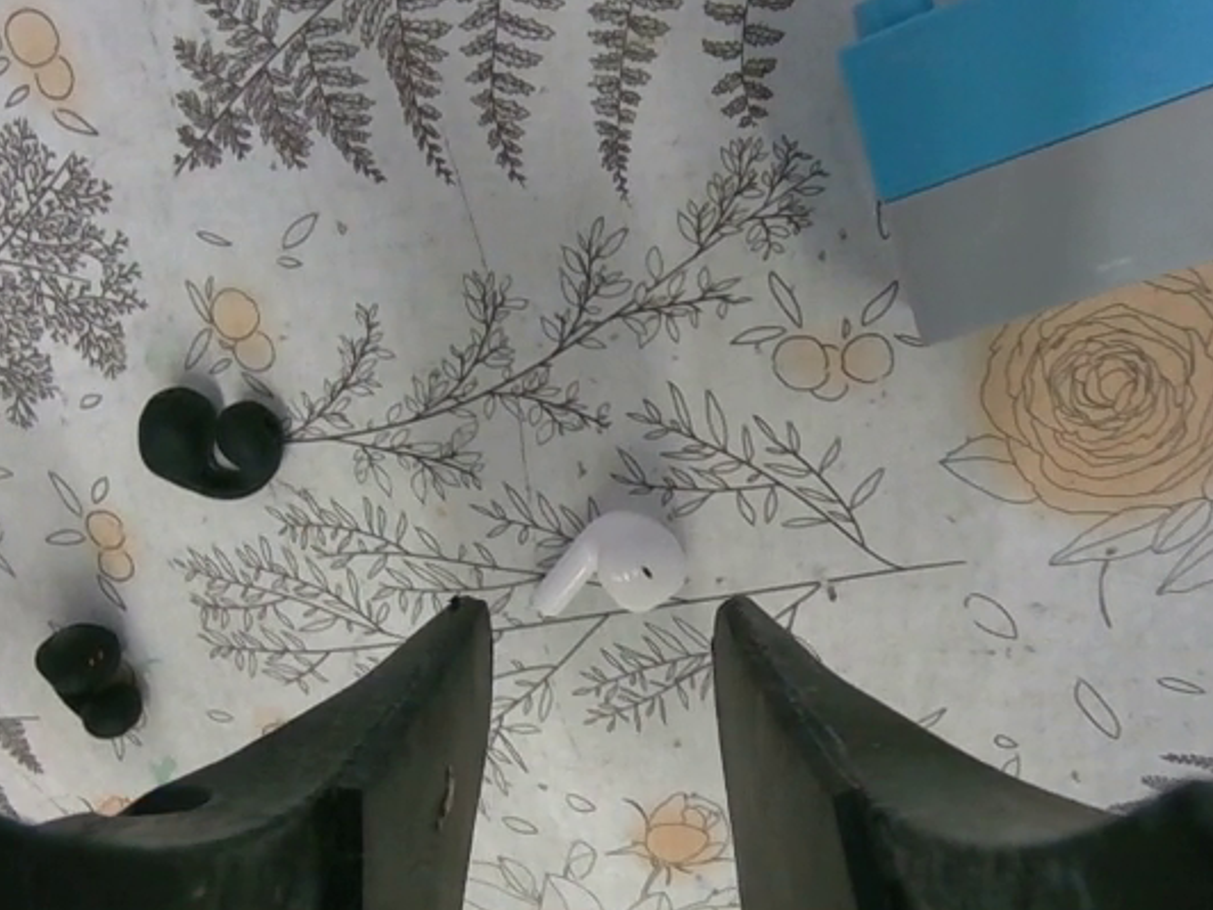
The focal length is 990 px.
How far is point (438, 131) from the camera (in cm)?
16.4
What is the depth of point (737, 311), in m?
0.162
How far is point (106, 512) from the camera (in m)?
0.209
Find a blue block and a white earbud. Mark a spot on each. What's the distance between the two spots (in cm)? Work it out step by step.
Blue block: at (1118, 26), depth ≈ 10.9 cm
White earbud: at (628, 555), depth ≈ 18.1 cm
Offset across the image ≈ 8.3 cm
Depth offset = 18.1 - 10.9 = 7.2 cm
Total distance = sqrt(offset across the image^2 + depth offset^2) = sqrt(8.3^2 + 7.2^2) = 11.0 cm
